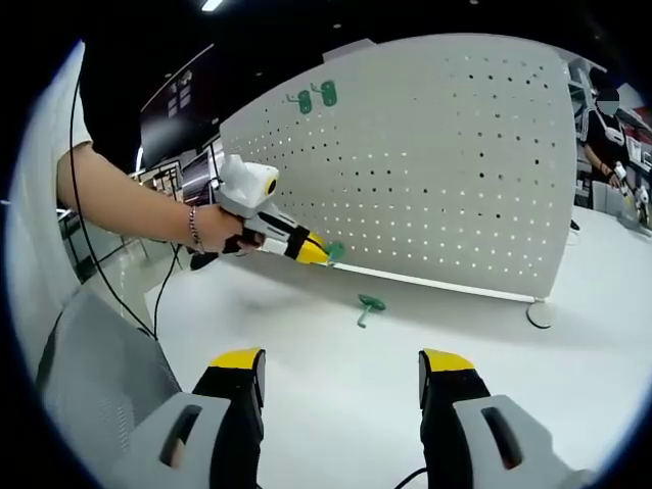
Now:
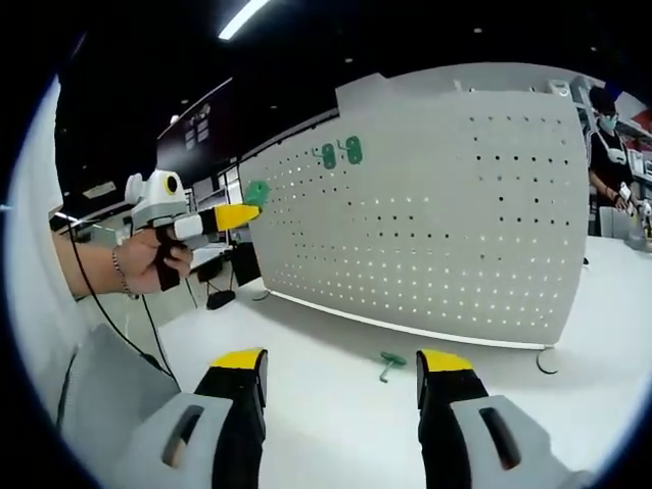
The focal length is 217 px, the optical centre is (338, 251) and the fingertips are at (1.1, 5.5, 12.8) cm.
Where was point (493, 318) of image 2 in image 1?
[477, 262]
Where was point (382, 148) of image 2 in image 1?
[358, 90]
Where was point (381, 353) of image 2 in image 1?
[359, 297]
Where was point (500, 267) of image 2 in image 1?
[483, 207]
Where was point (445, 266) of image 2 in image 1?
[424, 205]
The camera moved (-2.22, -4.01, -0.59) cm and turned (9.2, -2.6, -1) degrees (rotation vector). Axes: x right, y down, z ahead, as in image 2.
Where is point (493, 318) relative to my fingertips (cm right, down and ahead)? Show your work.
In image 1: (477, 262)
Lens distortion: too large to triangulate
Estimated depth ~ 25.6 cm
Right of the camera ~ 23.5 cm
Down from the camera ~ 10.2 cm
Offset = (right, down, depth) - fingertips = (23.5, 10.2, 25.6) - (1.1, 5.5, 12.8) = (22.4, 4.7, 12.8) cm
Between the fingers? no
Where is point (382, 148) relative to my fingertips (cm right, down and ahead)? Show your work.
In image 1: (358, 90)
Lens distortion: too large to triangulate
Estimated depth ~ 28.4 cm
Right of the camera ~ 6.4 cm
Down from the camera ~ -14.9 cm
Offset = (right, down, depth) - fingertips = (6.4, -14.9, 28.4) - (1.1, 5.5, 12.8) = (5.3, -20.4, 15.6) cm
Between the fingers? no
